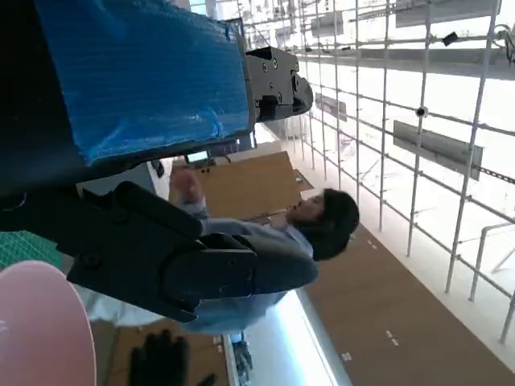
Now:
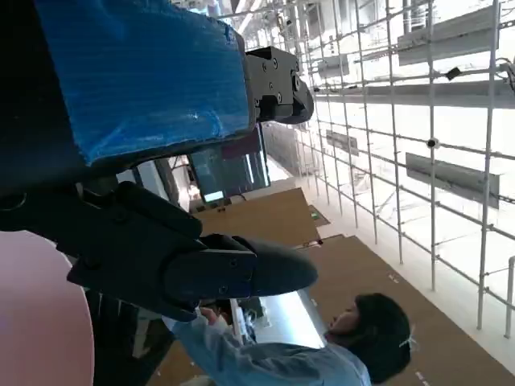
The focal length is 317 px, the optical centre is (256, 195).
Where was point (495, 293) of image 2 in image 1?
[465, 261]
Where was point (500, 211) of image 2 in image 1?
[479, 183]
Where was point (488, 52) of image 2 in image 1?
[489, 17]
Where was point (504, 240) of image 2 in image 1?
[481, 210]
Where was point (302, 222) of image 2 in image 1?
[286, 186]
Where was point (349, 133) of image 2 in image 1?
[339, 98]
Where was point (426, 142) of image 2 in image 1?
[416, 111]
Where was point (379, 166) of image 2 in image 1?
[366, 133]
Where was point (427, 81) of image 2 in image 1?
[423, 46]
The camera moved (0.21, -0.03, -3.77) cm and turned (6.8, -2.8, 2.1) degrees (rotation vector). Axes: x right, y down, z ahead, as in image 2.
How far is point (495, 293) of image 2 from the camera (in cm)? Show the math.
In image 1: (465, 261)
Lens distortion: small
Without the rotation = (465, 261) rotated by (-6.8, 2.8, -2.1) degrees = (498, 296)
Disparity in x = 498 - 495 = 3 px, too small to triangulate
Estimated depth ≈ 263.9 cm
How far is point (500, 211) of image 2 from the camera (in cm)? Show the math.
In image 1: (479, 183)
Lens distortion: small
Without the rotation = (479, 183) rotated by (-6.8, 2.8, -2.1) degrees = (503, 212)
Disparity in x = 503 - 500 = 3 px, too small to triangulate
Estimated depth ≈ 249.9 cm
